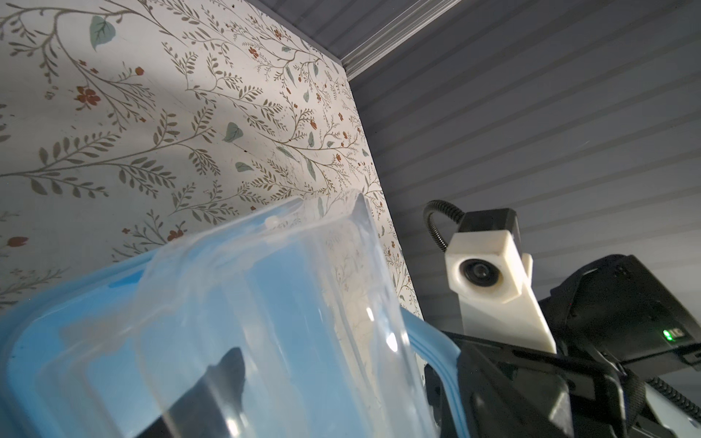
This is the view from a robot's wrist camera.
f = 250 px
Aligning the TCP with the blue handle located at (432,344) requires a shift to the right.
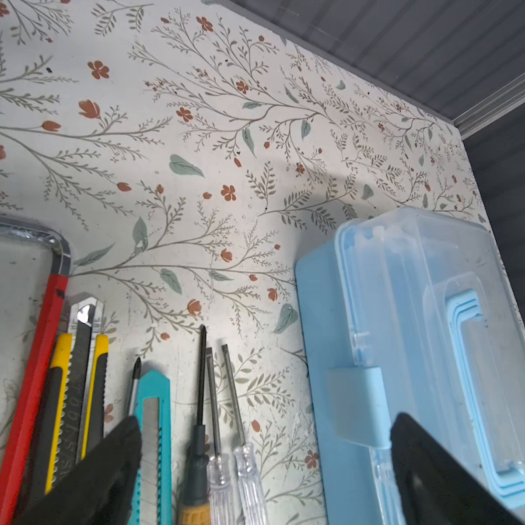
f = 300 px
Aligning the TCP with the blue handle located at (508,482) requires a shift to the right.
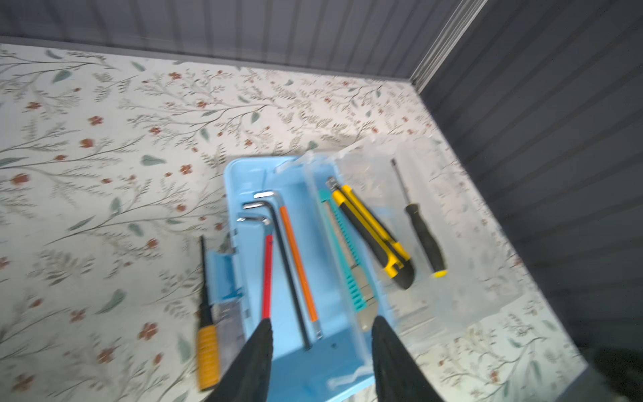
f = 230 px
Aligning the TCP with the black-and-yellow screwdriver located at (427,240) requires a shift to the right.
